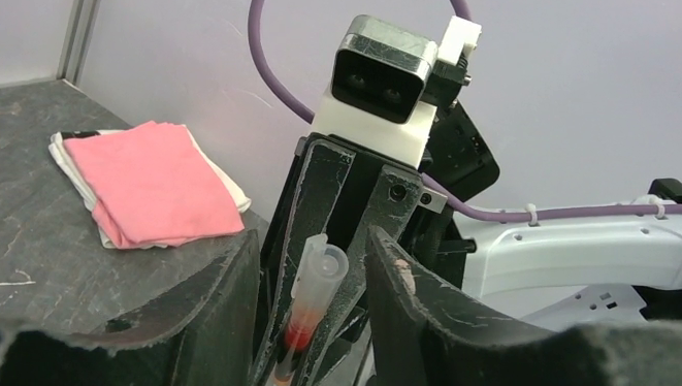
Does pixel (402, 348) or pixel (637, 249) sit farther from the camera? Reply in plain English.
pixel (637, 249)
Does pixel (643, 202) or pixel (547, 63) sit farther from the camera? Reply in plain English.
pixel (547, 63)
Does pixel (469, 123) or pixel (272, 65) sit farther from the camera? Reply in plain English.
pixel (272, 65)
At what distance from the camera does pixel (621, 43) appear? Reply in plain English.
Roughly 57.0 cm from the viewpoint.
